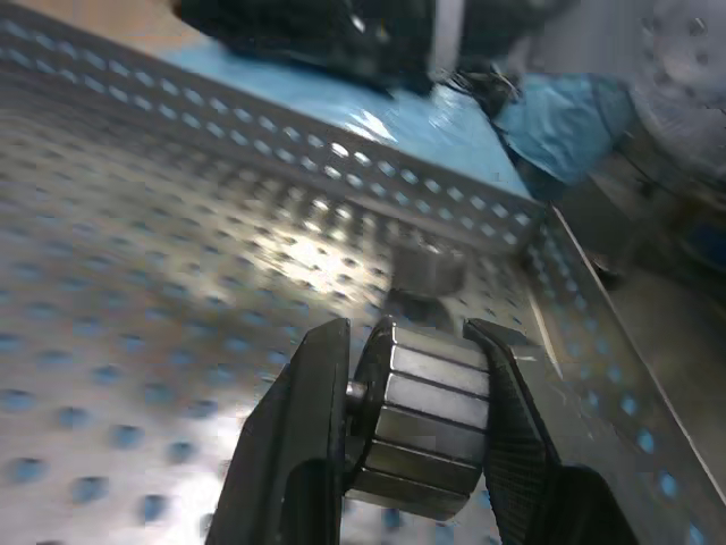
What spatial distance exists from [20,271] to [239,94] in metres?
0.14

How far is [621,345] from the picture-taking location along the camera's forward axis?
0.20 meters

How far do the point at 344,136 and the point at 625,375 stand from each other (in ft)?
0.61

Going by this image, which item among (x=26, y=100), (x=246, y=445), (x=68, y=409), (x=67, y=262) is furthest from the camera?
(x=26, y=100)

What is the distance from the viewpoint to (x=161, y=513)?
4.69 inches

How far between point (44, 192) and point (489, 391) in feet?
0.67

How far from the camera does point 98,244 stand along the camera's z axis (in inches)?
7.12

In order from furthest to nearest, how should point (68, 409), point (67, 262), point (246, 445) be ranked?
point (67, 262)
point (68, 409)
point (246, 445)

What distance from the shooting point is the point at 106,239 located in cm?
18.4

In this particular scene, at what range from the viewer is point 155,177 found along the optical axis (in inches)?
9.03

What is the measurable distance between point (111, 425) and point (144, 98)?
0.630ft

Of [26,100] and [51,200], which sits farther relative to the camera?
[26,100]

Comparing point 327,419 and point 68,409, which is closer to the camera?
point 327,419

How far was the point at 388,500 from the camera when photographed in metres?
0.08

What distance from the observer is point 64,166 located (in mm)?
211

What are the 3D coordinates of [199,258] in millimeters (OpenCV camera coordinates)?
(-71, -9, 195)

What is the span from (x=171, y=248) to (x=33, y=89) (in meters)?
0.14

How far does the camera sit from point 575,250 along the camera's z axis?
0.795ft

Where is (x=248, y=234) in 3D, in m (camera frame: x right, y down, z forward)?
(-0.056, -0.022, 0.219)

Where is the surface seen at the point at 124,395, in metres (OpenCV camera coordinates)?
(-0.074, 0.036, 0.139)

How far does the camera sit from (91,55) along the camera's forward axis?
240mm

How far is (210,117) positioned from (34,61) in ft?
0.32

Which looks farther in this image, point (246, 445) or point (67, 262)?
point (67, 262)
